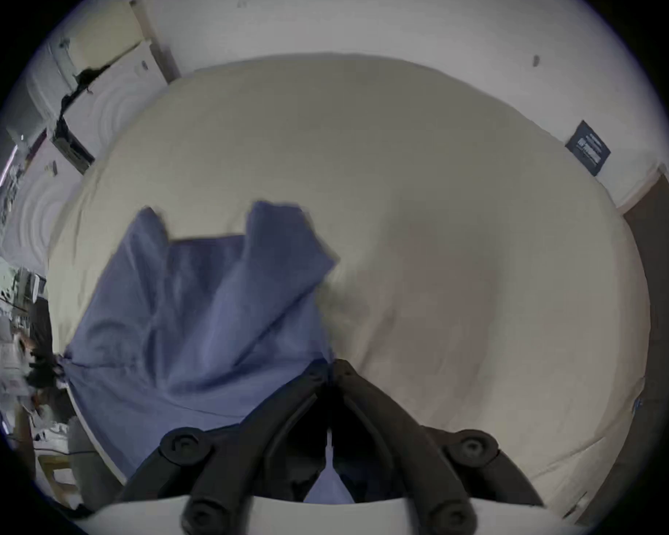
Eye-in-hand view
Give me the difference in range between the point at (269, 199) and the point at (359, 292), the first being farther.
Options: 3.6 cm | 0.8 cm | 7.5 cm | 1.7 cm
3.6 cm
how far is the point at (204, 223) from the point at (359, 292) in real life
Options: 3.1 cm | 5.5 cm | 9.8 cm | 17.4 cm
17.4 cm
Please report the distance between the lens and the point at (264, 310).
Options: 15.5 cm | 24.7 cm | 9.7 cm
15.5 cm
Depth estimate for the point at (185, 231), please.
Options: 18.7 cm | 27.6 cm
18.7 cm
